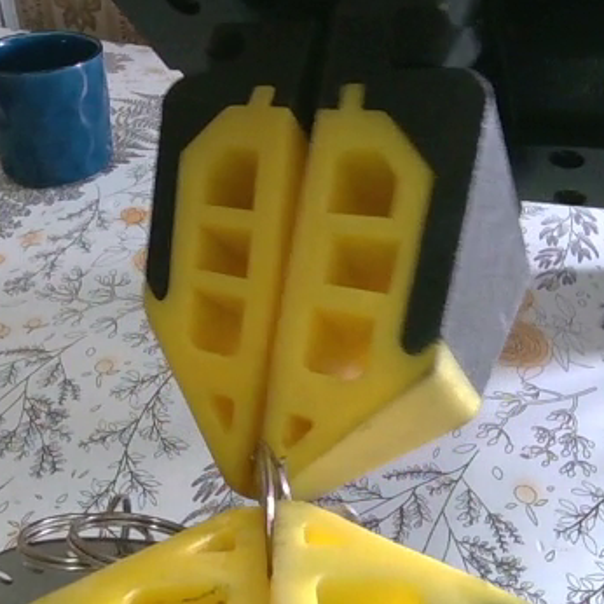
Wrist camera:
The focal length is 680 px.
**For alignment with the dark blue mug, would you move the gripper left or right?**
left

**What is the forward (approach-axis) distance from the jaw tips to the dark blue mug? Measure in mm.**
approx. 374 mm

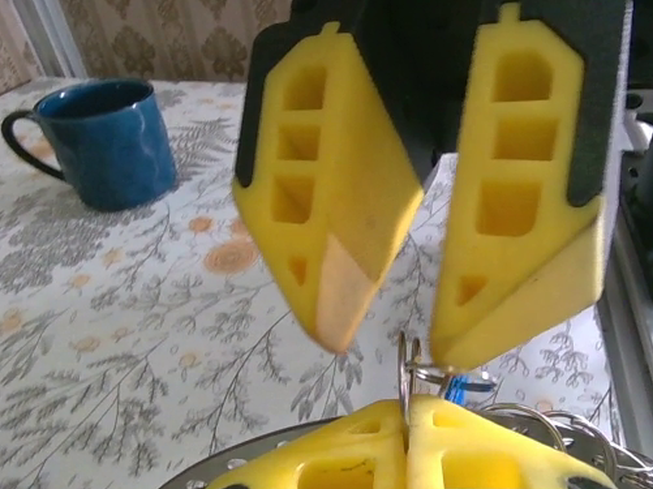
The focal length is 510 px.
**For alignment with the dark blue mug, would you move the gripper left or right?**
left

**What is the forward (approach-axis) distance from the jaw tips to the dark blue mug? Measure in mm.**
approx. 305 mm

